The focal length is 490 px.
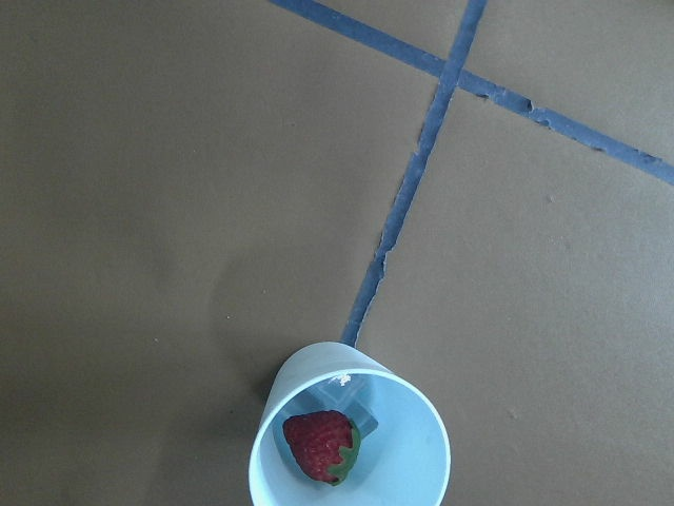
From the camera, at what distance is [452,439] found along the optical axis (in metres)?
0.280

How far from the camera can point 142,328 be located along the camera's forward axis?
25.0 cm

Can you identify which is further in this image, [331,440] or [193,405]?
[193,405]

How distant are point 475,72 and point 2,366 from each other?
0.940ft

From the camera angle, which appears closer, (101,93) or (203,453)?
(101,93)

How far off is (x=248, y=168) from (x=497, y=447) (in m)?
0.211

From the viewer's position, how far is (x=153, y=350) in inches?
9.91

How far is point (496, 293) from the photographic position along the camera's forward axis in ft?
0.907

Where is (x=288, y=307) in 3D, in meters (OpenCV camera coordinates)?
(-0.026, 0.027, 0.260)

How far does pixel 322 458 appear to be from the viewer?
232mm

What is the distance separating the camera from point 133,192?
24.4 cm

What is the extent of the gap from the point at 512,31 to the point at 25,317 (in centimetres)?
29.3

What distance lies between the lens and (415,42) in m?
0.258

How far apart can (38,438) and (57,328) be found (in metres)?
0.057

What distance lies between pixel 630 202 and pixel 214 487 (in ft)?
0.927

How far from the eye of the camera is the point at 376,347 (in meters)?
0.269

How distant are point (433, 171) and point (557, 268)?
9.2 cm

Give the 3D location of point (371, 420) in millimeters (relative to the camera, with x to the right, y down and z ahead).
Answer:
(18, 87, 259)

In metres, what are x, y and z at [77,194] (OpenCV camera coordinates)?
(-0.128, -0.030, 0.241)

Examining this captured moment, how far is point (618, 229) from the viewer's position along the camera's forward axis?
284mm
